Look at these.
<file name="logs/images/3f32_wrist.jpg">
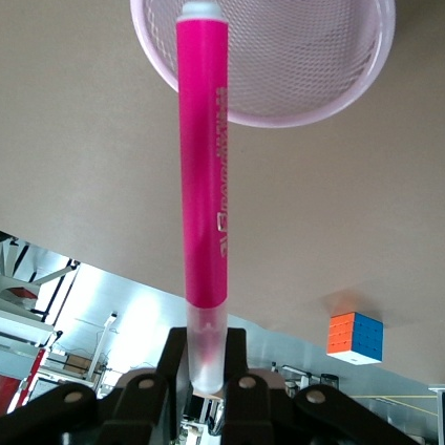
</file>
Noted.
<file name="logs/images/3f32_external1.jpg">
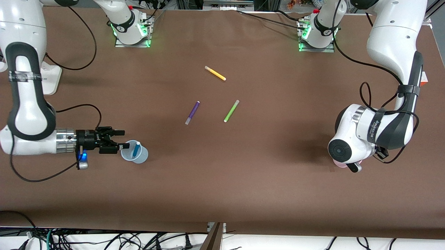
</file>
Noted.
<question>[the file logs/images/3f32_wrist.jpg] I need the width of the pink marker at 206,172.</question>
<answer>12 mm</answer>
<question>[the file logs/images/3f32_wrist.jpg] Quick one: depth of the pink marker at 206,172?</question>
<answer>107 mm</answer>
